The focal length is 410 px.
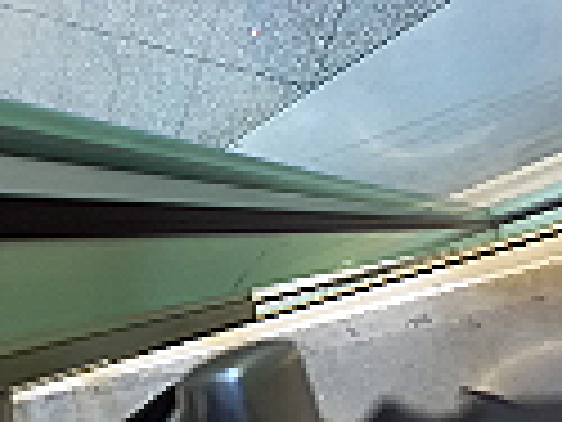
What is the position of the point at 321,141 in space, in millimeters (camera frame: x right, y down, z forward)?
(123, -214, 1248)

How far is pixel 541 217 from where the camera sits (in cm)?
69.2

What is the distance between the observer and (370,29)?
45.08 inches

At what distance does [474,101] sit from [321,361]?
84.4cm

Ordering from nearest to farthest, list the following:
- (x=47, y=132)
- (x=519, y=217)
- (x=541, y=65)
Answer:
(x=47, y=132)
(x=519, y=217)
(x=541, y=65)

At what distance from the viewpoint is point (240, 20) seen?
1.129 metres

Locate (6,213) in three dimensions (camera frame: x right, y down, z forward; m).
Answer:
(-0.086, 0.001, 0.126)

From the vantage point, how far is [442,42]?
1.052 metres

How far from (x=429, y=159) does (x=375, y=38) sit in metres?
0.376

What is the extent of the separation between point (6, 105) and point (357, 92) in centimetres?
113.8

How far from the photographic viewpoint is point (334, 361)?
1213mm

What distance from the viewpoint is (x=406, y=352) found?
3.579ft

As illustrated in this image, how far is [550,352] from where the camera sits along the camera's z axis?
90.1 centimetres

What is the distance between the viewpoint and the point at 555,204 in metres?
0.683

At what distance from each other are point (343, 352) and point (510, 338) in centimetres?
44.3

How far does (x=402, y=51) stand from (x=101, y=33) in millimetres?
974

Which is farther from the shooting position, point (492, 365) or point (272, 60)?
point (272, 60)

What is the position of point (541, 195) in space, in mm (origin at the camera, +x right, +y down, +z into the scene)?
(441, -27, 696)

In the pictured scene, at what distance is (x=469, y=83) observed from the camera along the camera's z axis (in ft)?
3.338

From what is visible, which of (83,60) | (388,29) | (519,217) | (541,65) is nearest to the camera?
(519,217)

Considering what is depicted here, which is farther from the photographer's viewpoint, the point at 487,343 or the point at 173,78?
the point at 173,78

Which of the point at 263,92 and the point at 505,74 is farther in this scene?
the point at 263,92

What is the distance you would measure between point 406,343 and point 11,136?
1.116m
